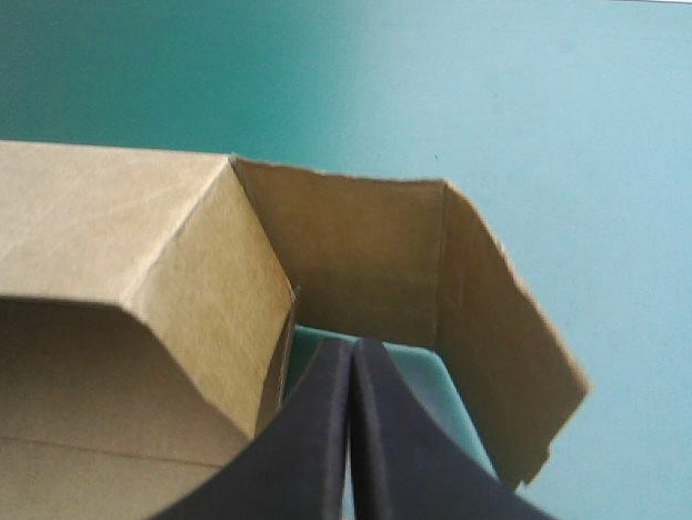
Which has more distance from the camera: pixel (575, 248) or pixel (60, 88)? The more distant is pixel (60, 88).
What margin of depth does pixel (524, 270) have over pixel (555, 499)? By about 7.2 cm.
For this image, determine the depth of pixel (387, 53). Roughly 53.8 cm from the viewpoint.
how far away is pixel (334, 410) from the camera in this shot It's 8.9 cm away.
